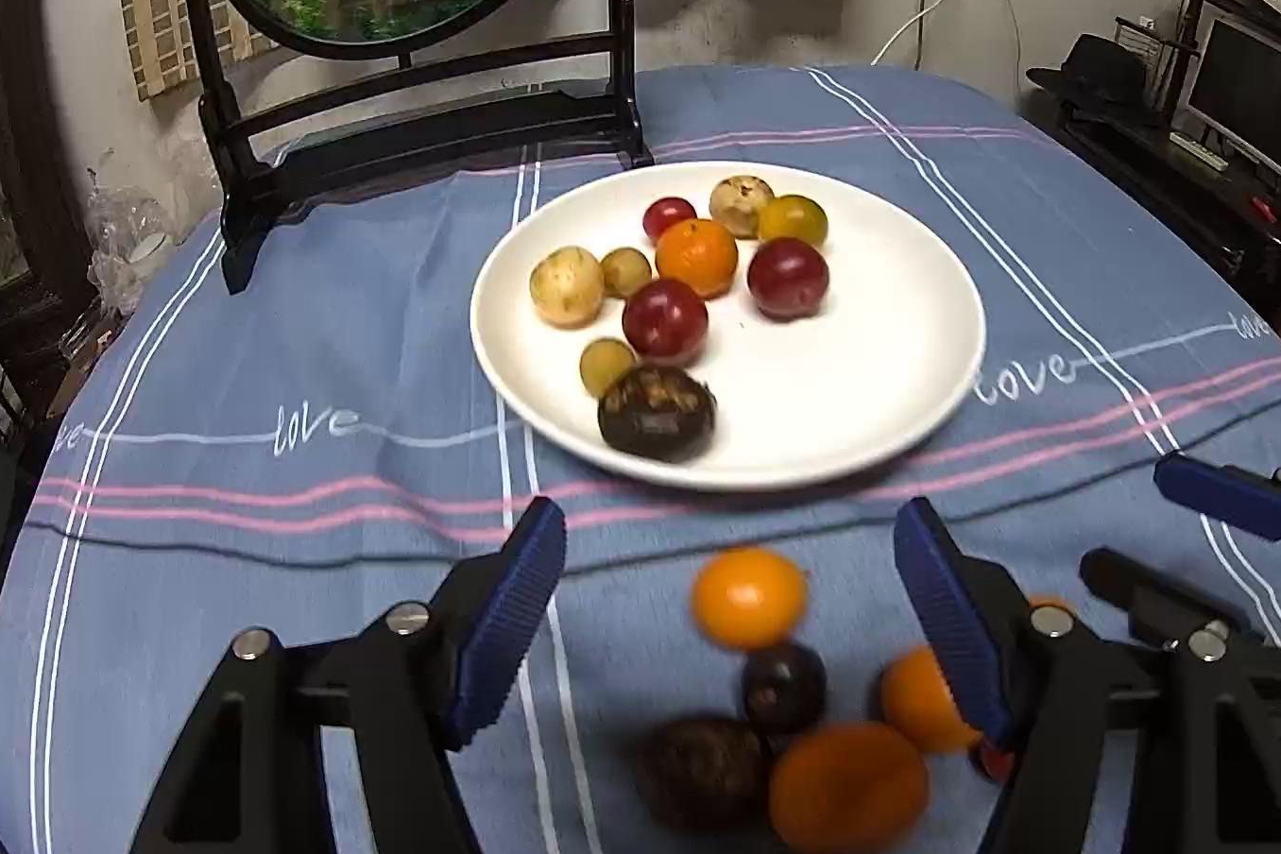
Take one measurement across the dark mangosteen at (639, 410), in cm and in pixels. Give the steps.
True span ≈ 4.5 cm
Endpoints: (598, 404), (715, 421)
Span in pixels = √((715 - 598)² + (421 - 404)²) = 118 px
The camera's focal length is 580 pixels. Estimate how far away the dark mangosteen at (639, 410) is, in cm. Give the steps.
Distance = focal length · true span / span in pixels = 580 · 4.5 / 118 = 22.1 cm
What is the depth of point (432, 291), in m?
0.31
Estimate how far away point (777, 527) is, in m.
0.21
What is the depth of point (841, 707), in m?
0.17
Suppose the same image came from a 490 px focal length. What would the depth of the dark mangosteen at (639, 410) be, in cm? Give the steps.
Distance = focal length · true span / span in pixels = 490 · 4.5 / 118 = 18.7 cm
